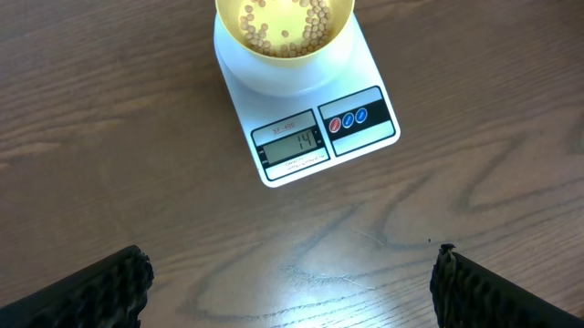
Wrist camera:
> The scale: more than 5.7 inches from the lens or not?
yes
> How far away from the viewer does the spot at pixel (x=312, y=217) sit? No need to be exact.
12 inches from the camera.
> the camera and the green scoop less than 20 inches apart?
I can't spot any green scoop.
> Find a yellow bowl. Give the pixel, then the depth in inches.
(x=285, y=26), 11 inches
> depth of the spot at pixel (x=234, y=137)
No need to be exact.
The spot at pixel (x=234, y=137) sits about 13 inches away.
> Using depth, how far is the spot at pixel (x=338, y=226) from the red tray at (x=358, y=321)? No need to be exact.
I can't spot any red tray.
